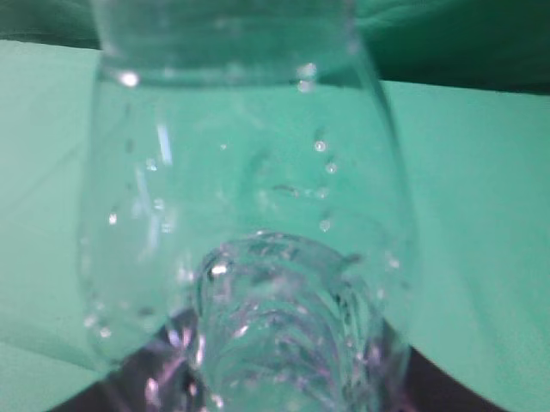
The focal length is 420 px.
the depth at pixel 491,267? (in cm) The depth is 24.6 centimeters.
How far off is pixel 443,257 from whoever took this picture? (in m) 0.254 meters.
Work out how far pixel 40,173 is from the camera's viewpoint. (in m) Around 0.331 meters.
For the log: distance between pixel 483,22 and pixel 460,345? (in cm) That's roughly 30.8 centimeters.
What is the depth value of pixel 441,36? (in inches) Approximately 16.0 inches.
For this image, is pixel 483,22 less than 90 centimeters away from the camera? Yes
